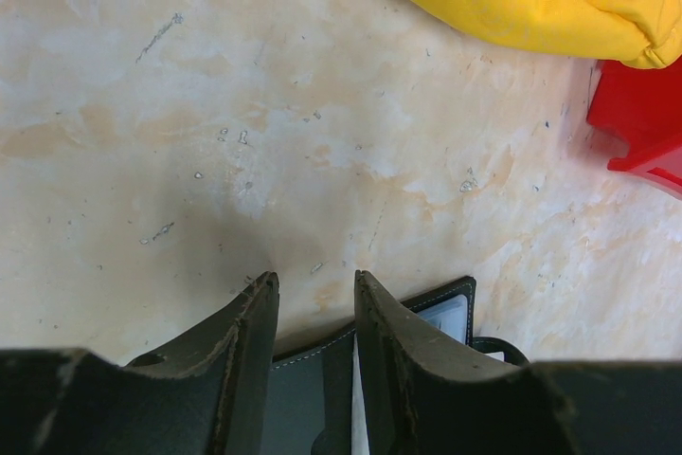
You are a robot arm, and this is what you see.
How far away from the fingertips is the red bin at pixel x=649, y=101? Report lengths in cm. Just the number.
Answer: 19.4
